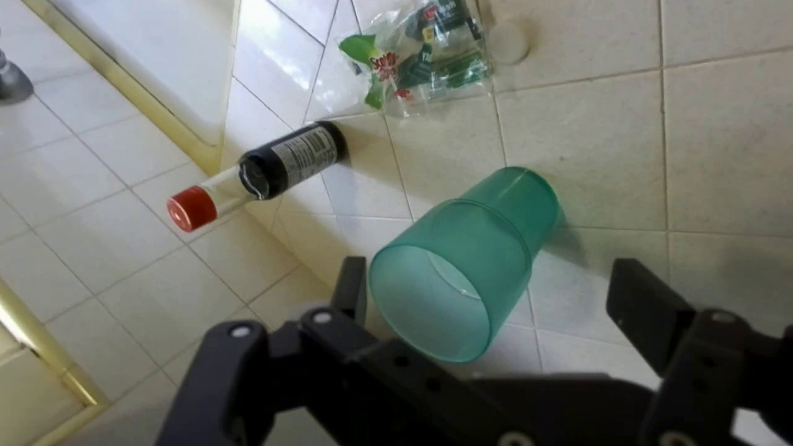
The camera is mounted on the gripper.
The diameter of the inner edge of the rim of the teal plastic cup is 0.080 meters.
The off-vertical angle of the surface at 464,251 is 6 deg.
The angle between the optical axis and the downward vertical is 48 deg.
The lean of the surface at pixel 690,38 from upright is 90 deg.
